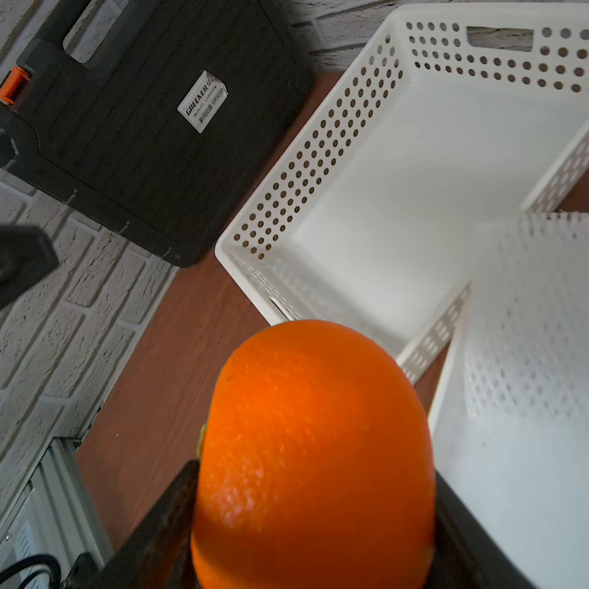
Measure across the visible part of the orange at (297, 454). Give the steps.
Physical span: about 5.1 cm
Endpoints: (202, 454), (432, 454)
Span in pixels = 432 - 202 = 230 px
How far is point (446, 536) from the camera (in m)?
0.071
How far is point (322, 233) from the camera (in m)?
0.417
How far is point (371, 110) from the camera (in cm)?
41.4
